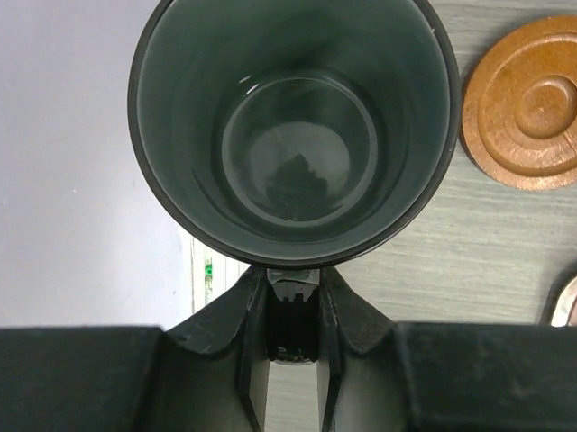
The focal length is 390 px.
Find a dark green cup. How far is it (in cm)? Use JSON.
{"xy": [294, 94], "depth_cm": 15.6}
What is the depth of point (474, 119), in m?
0.258
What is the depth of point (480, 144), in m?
0.261
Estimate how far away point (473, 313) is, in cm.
31.1
